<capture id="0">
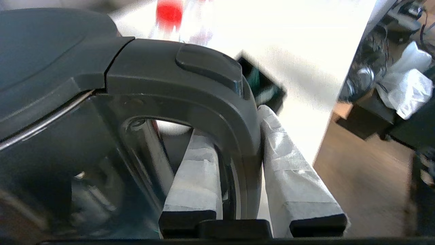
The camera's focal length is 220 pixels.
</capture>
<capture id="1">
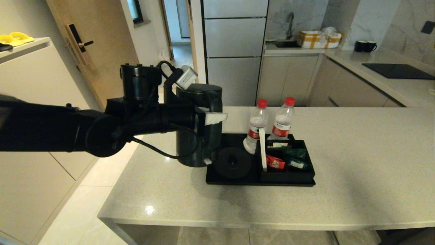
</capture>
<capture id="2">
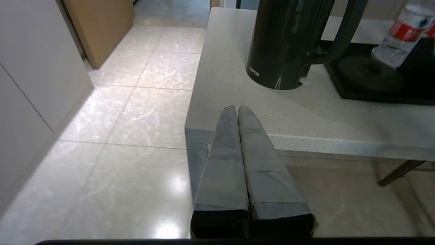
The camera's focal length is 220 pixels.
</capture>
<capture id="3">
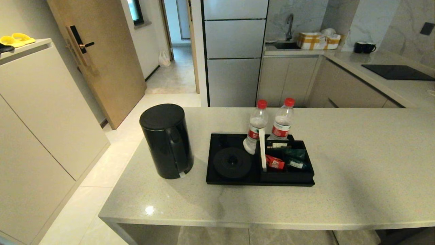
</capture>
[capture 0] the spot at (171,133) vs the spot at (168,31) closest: The spot at (168,31)
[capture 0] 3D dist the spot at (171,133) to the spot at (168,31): 173 millimetres
